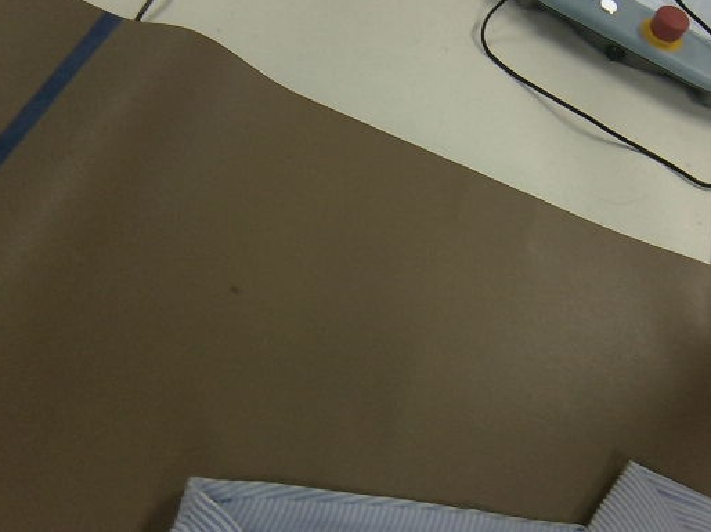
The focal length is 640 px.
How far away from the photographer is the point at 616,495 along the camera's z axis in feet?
0.852

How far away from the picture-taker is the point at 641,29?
543mm

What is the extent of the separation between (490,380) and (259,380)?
10.1 cm

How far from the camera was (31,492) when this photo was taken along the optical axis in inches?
8.84

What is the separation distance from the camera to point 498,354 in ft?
0.948

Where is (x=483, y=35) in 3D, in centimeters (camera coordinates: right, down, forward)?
(10.8, -19.4, 54.8)

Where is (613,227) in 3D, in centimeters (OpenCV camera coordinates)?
(19.3, -2.9, 48.0)

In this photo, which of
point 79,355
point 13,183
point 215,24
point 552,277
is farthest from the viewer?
point 215,24

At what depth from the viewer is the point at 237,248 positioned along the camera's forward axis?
0.290 metres

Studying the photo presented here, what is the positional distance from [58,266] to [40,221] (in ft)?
0.076

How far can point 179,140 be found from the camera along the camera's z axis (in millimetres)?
311

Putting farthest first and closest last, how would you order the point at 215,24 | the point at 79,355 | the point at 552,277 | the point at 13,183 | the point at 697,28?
1. the point at 697,28
2. the point at 215,24
3. the point at 552,277
4. the point at 13,183
5. the point at 79,355

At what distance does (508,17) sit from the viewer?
1.871 ft

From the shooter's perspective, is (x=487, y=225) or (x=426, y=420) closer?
(x=426, y=420)

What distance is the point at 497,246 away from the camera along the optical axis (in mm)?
318

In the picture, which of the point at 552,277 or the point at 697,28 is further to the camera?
the point at 697,28

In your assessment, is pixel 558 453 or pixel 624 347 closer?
pixel 558 453

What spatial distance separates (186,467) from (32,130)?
17.2 centimetres

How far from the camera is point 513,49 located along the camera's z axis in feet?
1.812

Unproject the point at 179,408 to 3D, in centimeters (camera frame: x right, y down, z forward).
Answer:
(-6.9, 5.6, 25.0)

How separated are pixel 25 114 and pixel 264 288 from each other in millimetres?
140

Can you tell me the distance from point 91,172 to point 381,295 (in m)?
0.142

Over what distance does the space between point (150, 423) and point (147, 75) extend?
177 millimetres
